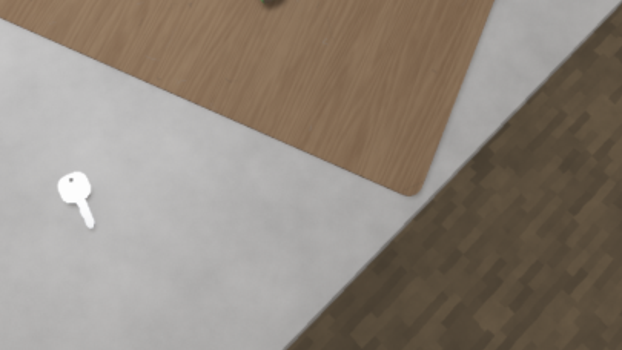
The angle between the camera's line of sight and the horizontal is 73 deg.
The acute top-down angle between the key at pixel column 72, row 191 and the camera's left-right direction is 63 deg.
